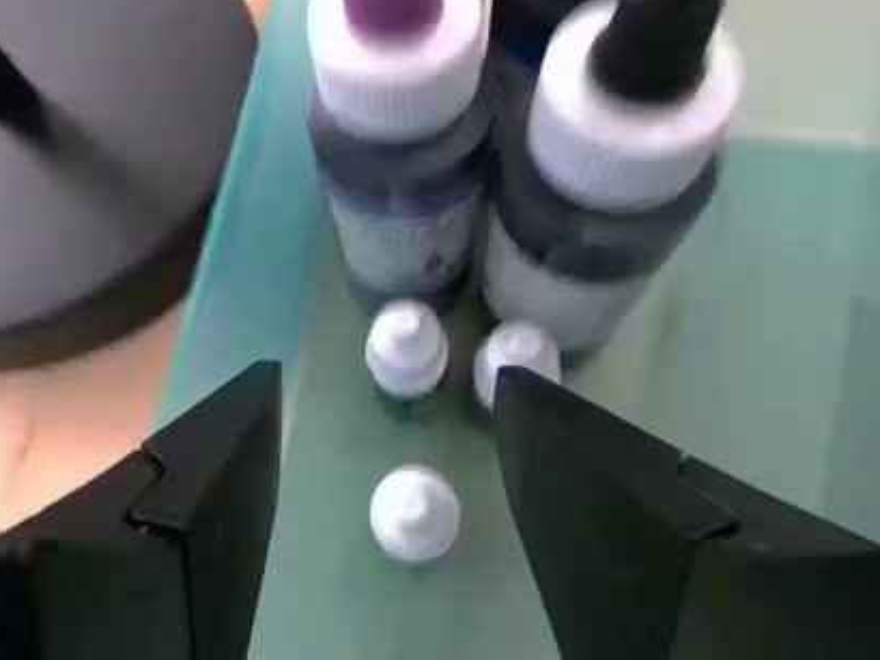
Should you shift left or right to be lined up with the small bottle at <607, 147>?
right
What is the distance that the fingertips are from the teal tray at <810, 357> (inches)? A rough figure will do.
5
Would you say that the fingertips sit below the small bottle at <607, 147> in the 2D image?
yes
